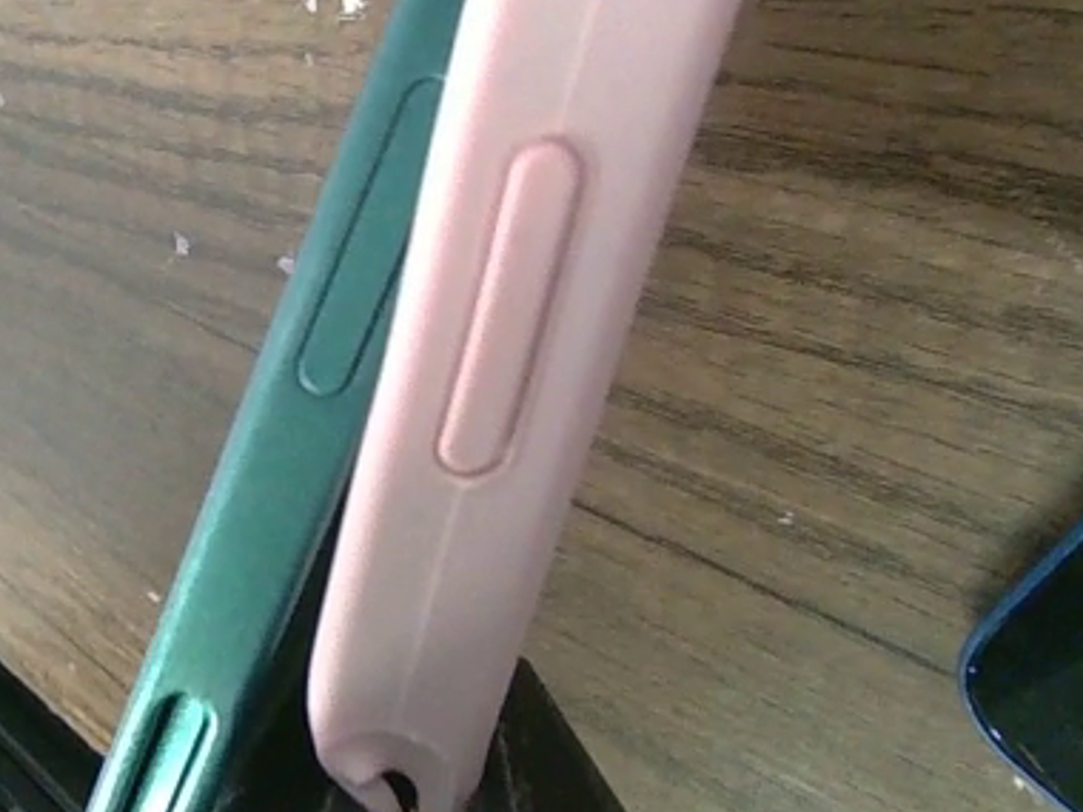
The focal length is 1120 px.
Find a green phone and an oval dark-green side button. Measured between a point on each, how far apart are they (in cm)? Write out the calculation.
Green phone: pixel (209, 690), depth ~ 7.0 cm
Oval dark-green side button: pixel (371, 249), depth ~ 6.2 cm
Difference in the image plane ~ 2.9 cm
Depth difference = 7.0 - 6.2 = 0.8 cm
Straight-line distance = sqrt(difference in the image plane**2 + depth difference**2) = sqrt(2.9**2 + 0.8**2) = 3.0 cm
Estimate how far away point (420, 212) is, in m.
0.057
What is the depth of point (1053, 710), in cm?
11.8
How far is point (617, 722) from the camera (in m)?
0.178
